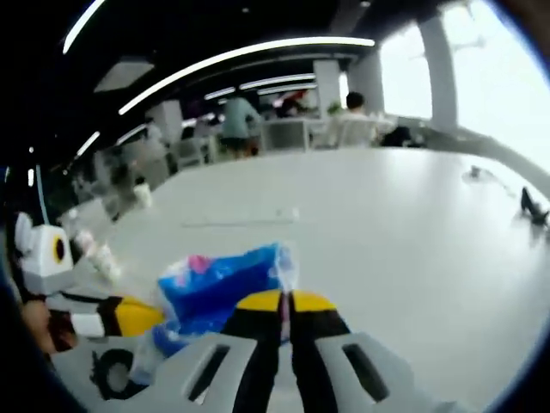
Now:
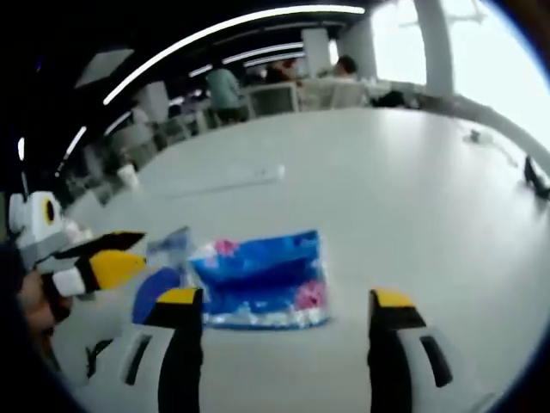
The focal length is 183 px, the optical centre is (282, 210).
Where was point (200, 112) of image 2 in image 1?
[212, 137]
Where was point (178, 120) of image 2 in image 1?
[191, 142]
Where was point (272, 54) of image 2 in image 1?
[285, 84]
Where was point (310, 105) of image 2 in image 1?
[320, 139]
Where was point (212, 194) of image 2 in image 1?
[228, 228]
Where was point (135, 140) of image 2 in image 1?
[147, 155]
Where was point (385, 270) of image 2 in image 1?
[382, 307]
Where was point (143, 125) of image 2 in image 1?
[157, 141]
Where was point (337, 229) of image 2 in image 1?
[342, 271]
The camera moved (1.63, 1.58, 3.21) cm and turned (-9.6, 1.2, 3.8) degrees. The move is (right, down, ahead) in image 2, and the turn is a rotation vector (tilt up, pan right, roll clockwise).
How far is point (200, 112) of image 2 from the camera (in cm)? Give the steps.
Same point in image 1: (212, 137)
Lens distortion: too large to triangulate
Depth by eye ≈ 311.4 cm
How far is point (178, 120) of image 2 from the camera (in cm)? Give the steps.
Same point in image 1: (191, 142)
Lens distortion: too large to triangulate
Depth by eye ≈ 230.2 cm
